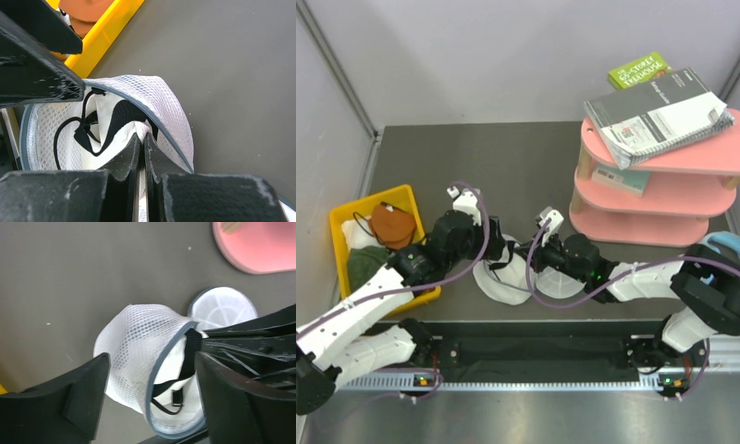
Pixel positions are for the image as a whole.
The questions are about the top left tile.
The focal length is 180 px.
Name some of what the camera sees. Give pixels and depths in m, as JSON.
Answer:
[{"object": "bra", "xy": [108, 134], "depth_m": 0.162}, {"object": "laundry bag", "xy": [171, 106], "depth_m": 0.169}, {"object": "tabletop", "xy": [231, 69], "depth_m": 0.277}]

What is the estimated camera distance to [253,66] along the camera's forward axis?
268 mm

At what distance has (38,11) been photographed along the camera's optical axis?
0.142m

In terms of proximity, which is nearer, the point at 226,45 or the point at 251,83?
the point at 251,83

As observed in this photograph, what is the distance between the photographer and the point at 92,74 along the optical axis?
1.198 feet

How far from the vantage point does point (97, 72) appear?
14.36 inches

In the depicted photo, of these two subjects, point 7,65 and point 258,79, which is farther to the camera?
point 258,79

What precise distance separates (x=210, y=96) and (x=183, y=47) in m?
0.114

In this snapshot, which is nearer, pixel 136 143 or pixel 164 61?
pixel 136 143

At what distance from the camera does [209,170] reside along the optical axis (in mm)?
222

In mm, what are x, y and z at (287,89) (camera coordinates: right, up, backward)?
(186, 31, -239)

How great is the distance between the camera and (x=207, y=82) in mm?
280

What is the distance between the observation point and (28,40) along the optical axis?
0.085 meters

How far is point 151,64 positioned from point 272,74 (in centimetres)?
19.1

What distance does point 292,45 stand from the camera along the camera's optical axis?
265 millimetres

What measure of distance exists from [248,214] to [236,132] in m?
0.226

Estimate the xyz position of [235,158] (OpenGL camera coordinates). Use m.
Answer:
(0.107, -0.055, -0.220)

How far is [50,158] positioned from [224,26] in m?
0.339
